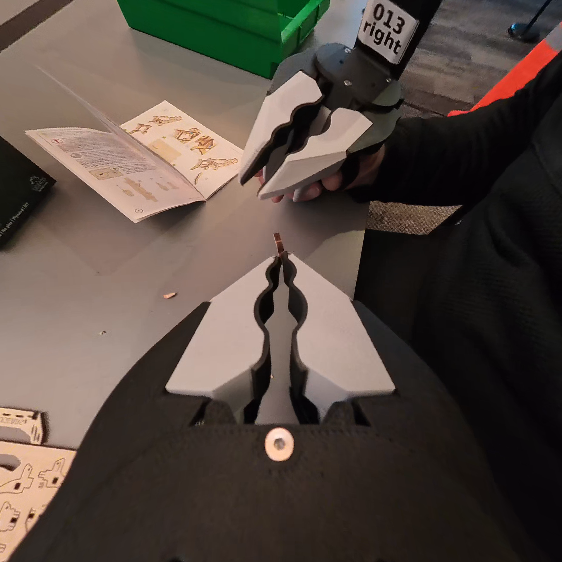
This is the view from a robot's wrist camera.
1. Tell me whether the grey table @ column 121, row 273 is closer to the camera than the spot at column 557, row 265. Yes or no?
No.
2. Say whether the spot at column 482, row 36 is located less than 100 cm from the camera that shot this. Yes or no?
No.
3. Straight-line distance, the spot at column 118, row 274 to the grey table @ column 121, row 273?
Straight line: 3 mm.
